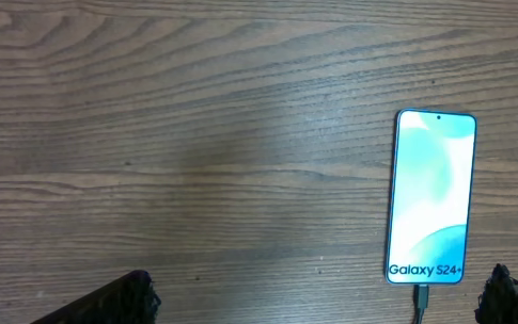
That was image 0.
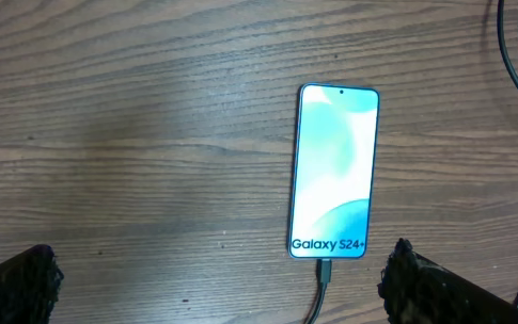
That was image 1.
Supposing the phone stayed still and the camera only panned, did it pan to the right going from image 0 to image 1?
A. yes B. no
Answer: A. yes
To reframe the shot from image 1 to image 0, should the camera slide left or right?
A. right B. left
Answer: B. left
